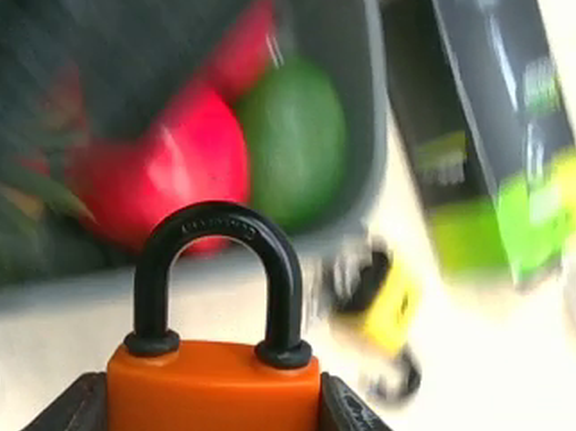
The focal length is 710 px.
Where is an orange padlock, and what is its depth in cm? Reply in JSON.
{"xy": [213, 421], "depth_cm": 13.3}
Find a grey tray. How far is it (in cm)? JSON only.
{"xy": [333, 0], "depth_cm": 36.0}
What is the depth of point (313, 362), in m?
0.14
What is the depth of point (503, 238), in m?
0.41
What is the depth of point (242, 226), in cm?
12.8
